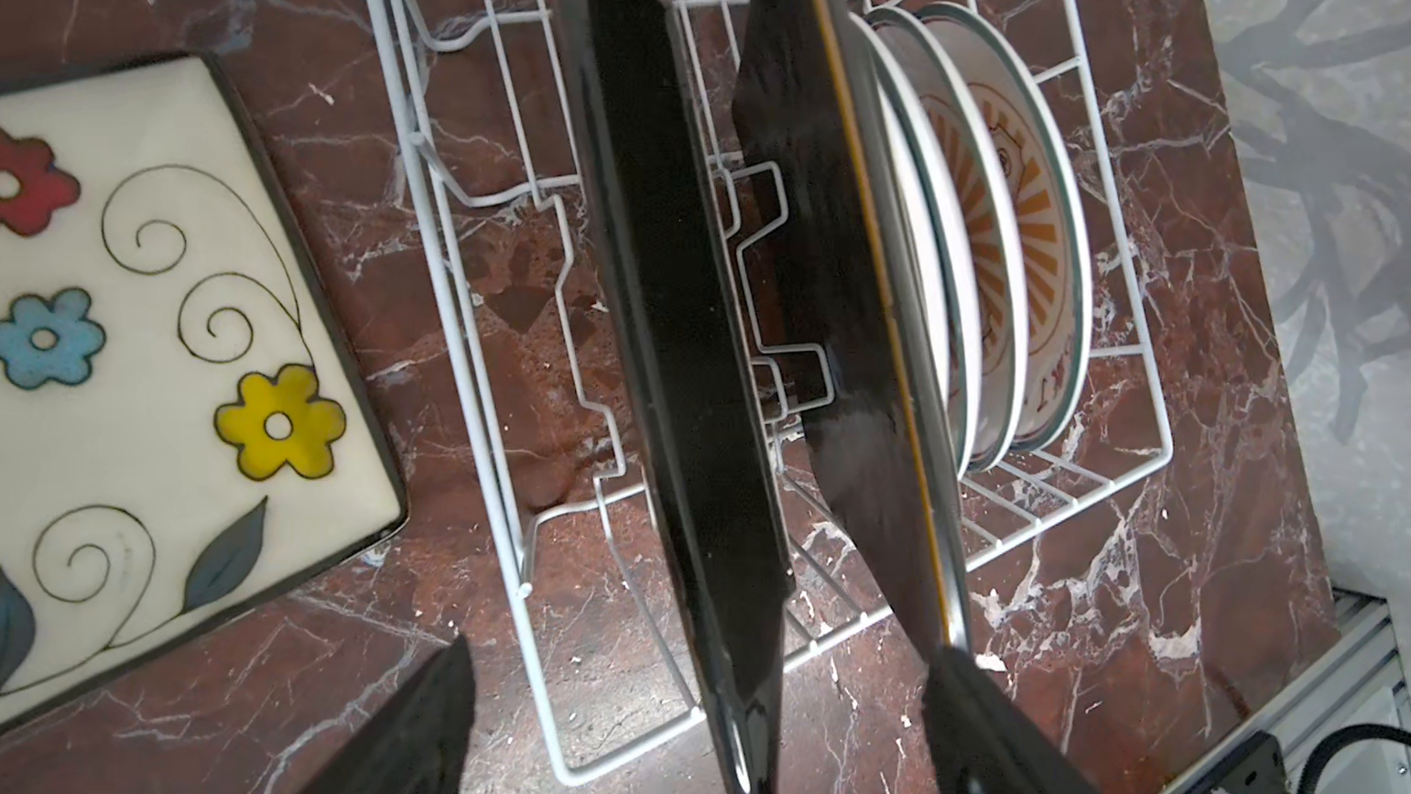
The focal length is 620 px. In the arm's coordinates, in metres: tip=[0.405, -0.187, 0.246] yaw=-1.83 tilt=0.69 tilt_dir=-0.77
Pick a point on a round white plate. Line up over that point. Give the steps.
Round white plate: at (924, 176)
Where the gripper would land: (517, 497)
Gap right in the picture ≈ 0.094 m
Gap up in the picture ≈ 0.105 m
Picture right, in the arm's axes = (cos(yaw), sin(yaw)) = (cos(-1.83), sin(-1.83)) = (-0.256, -0.967)
Picture up, in the arm's axes = (-sin(yaw), cos(yaw)) = (0.967, -0.256)
Move = gap right × picture right + gap up × picture up = 0.094 × (-0.256, -0.967) + 0.105 × (0.967, -0.256) = (0.077, -0.118) m
New position = tip + move = (0.405, -0.187) + (0.077, -0.118) = (0.482, -0.305) m
Length of the move = √(0.077² + (-0.118)²) = 0.141 m
Lined up before moving (within 0.02 m)? 0.141 ≥ 0.02, so no
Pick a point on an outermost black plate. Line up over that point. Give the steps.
Outermost black plate: at (844, 213)
Where the gripper would land: (517, 497)
Gap right in the picture ≈ 0.054 m
Gap up in the picture ≈ 0.085 m
Picture right, in the arm's axes = (cos(yaw), sin(yaw)) = (cos(-1.83), sin(-1.83)) = (-0.256, -0.967)
Picture up, in the arm's axes = (-sin(yaw), cos(yaw)) = (0.967, -0.256)
Move = gap right × picture right + gap up × picture up = 0.054 × (-0.256, -0.967) + 0.085 × (0.967, -0.256) = (0.068, -0.074) m
New position = tip + move = (0.405, -0.187) + (0.068, -0.074) = (0.473, -0.261) m
Length of the move = √(0.068² + (-0.074)²) = 0.100 m
Lined up before moving (within 0.02 m)? 0.100 ≥ 0.02, so no
